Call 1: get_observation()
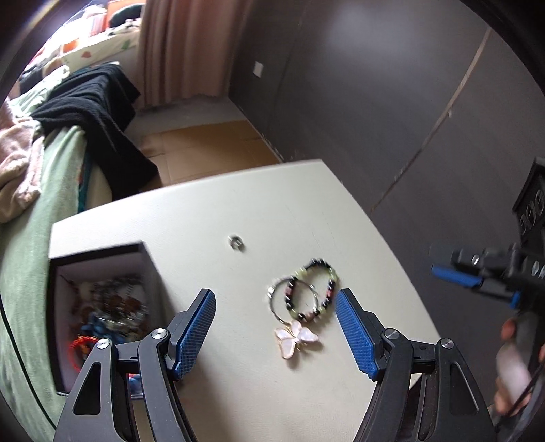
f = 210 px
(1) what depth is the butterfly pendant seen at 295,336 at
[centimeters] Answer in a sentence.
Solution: The butterfly pendant seen at 295,336 has a depth from the camera of 18.0 cm.
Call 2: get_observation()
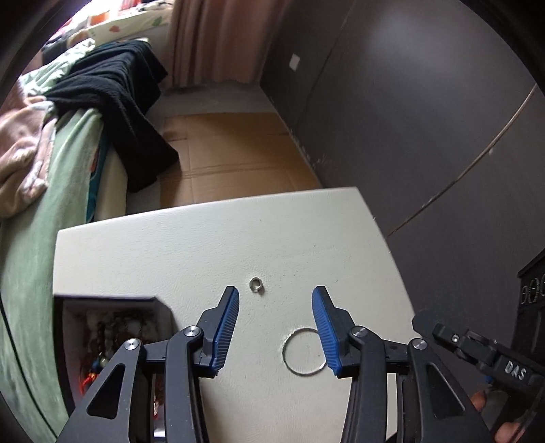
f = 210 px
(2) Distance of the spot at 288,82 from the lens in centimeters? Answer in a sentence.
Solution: The camera is separated from the spot at 288,82 by 96.2 cm.
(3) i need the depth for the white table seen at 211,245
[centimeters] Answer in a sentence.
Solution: Looking through the camera, the white table seen at 211,245 is about 21.0 cm away.
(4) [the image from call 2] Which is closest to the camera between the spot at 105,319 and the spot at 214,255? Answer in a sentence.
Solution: Of the spot at 105,319 and the spot at 214,255, nearest the camera position is the spot at 105,319.
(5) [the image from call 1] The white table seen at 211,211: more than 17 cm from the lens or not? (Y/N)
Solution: Y.
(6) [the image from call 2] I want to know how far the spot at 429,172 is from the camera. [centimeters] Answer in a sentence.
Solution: The camera is separated from the spot at 429,172 by 44.5 cm.
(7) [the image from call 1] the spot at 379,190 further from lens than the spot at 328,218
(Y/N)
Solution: Y.
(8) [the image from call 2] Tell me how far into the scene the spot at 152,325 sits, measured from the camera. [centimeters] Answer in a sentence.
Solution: The range from the camera to the spot at 152,325 is 15.1 cm.
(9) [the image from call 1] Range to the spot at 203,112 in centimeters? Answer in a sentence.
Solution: By my estimate, the spot at 203,112 is 116.1 cm from the camera.
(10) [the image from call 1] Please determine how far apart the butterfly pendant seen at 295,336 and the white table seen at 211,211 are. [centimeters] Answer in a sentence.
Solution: A straight line from the butterfly pendant seen at 295,336 to the white table seen at 211,211 would be 16.4 cm long.
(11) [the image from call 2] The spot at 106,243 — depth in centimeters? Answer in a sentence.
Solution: The spot at 106,243 lies at roughly 17.4 cm from the camera.
